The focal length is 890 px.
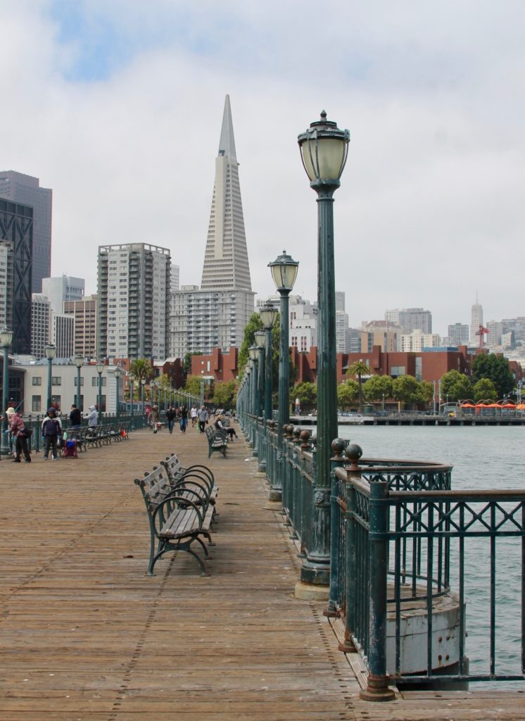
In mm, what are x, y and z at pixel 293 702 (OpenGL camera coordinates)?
(180, -2004, -5203)

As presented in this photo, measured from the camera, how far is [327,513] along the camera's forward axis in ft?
26.2

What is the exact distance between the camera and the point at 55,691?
5453 millimetres

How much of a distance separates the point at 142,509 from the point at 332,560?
849 cm

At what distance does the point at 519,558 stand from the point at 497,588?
422 centimetres

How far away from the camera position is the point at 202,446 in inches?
1548

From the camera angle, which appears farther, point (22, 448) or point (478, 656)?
point (22, 448)

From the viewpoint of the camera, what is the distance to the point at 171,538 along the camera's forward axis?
30.2 ft

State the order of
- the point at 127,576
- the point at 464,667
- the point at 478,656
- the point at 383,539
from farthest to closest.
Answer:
the point at 478,656
the point at 127,576
the point at 464,667
the point at 383,539

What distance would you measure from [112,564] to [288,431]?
3.62 meters

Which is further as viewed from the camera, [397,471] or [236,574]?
[236,574]

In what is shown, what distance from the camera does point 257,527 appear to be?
508 inches

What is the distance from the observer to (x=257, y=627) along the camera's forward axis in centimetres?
701

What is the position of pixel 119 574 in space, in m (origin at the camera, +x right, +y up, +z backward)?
(-1.49, -2.23, -9.23)

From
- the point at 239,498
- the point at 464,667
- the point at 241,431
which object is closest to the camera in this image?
the point at 464,667

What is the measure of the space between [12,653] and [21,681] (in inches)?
26.9

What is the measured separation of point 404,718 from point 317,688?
75cm

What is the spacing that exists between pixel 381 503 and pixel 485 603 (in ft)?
44.8

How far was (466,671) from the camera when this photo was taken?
6.27 meters

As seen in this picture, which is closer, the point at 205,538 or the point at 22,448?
the point at 205,538

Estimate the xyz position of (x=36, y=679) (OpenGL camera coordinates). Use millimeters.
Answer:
(-1445, -2045, -5684)

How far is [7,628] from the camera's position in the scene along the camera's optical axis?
23.0 ft

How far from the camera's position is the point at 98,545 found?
36.6 feet
